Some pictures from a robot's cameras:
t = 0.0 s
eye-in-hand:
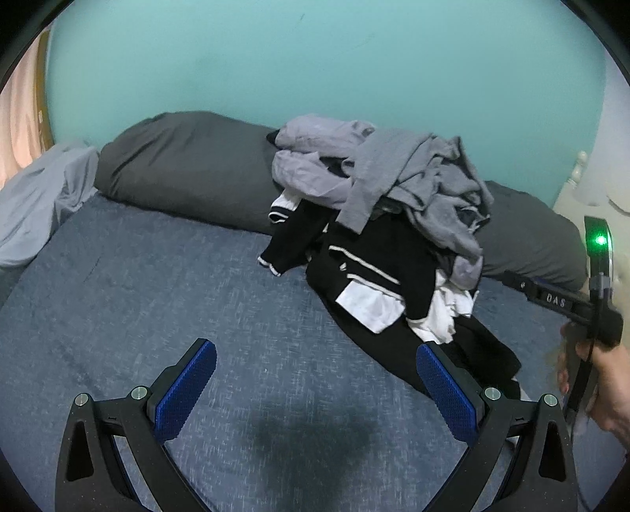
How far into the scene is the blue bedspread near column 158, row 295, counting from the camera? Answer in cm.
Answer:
38.4 cm
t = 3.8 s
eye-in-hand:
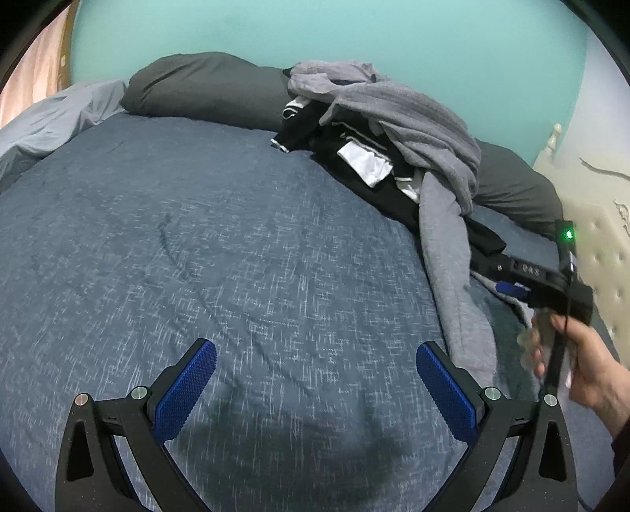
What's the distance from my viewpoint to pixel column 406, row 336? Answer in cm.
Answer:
25.1 cm
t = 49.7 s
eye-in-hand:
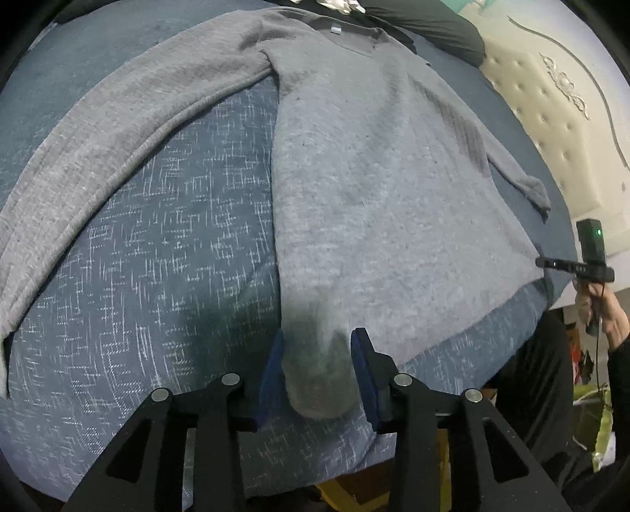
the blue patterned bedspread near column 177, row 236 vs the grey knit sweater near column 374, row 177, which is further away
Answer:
the grey knit sweater
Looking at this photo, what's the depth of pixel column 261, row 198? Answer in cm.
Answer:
18.8 cm
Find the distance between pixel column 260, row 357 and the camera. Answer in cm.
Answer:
15.2 cm
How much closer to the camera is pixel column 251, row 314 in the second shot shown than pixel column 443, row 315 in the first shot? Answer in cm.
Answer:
16.6 cm
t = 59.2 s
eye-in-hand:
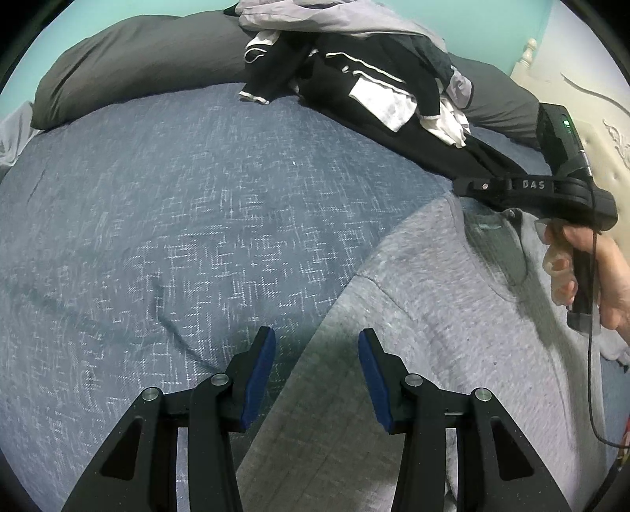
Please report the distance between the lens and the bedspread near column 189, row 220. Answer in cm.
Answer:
18.8 cm
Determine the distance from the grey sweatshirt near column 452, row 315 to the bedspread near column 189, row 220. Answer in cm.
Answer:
23.8 cm
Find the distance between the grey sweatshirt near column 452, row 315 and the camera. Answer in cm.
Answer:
17.8 cm
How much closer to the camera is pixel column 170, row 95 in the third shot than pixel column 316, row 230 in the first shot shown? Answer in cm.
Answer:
27.8 cm
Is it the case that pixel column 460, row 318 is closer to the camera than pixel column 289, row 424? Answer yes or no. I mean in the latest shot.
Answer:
no
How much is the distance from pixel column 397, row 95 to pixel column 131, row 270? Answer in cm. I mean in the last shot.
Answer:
40.6 cm
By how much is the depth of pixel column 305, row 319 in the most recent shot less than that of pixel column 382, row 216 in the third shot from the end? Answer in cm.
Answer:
26.2 cm
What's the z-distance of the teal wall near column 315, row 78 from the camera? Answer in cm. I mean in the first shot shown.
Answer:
58.3 cm
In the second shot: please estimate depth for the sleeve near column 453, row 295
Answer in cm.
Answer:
28.2 cm
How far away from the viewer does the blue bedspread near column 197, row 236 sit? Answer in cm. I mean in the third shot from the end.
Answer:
26.9 cm
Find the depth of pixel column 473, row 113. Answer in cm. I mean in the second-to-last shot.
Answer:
41.9 cm
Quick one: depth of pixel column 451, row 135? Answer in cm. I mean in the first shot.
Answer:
65.9 cm
